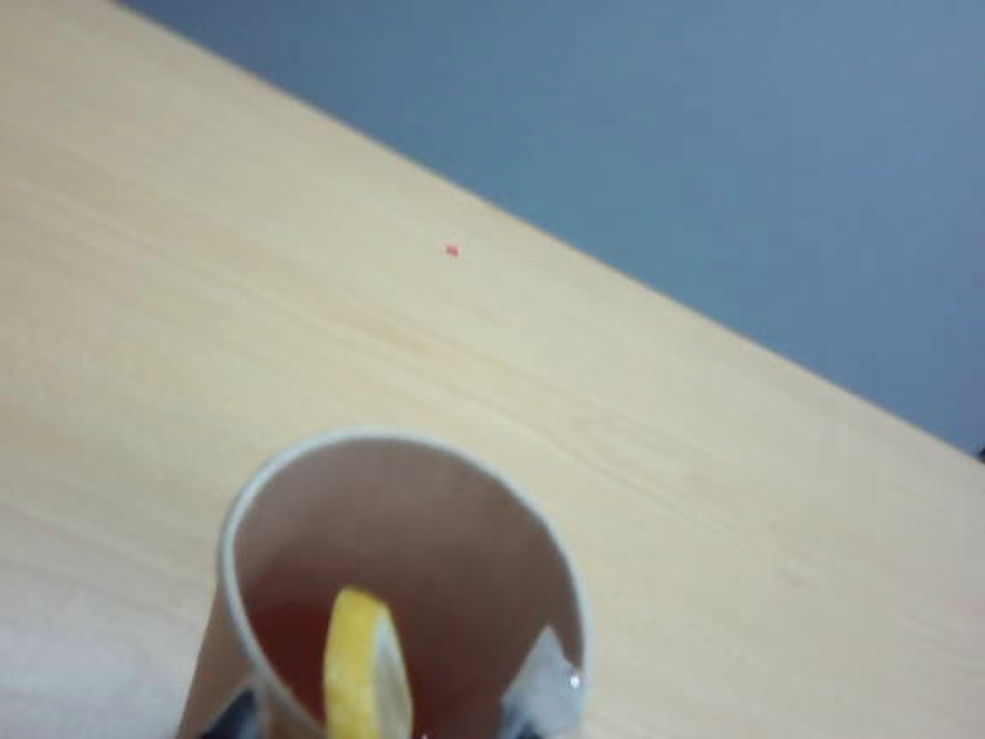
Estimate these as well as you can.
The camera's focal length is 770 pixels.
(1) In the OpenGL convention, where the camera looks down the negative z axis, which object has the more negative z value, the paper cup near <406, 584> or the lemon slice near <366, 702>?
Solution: the paper cup
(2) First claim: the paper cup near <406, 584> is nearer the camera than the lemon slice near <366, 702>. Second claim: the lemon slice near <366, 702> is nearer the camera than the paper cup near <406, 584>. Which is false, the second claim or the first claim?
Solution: the first claim
